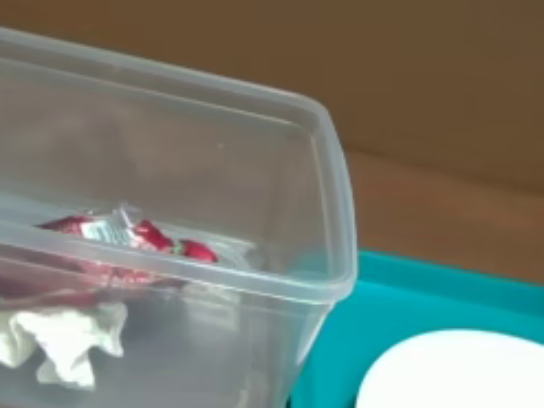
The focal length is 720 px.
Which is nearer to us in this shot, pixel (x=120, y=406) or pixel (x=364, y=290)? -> Pixel (x=120, y=406), it seems.
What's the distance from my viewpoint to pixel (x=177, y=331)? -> The camera is 0.270 meters from pixel (x=177, y=331).
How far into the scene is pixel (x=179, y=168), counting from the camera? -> Estimated at 0.420 meters.
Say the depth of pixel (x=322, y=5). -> Maybe 0.577 meters.
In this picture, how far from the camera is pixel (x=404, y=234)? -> The depth is 0.523 meters.
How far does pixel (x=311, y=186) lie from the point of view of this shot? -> 0.354 meters or so.
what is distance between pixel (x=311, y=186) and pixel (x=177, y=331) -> 0.115 meters or so.
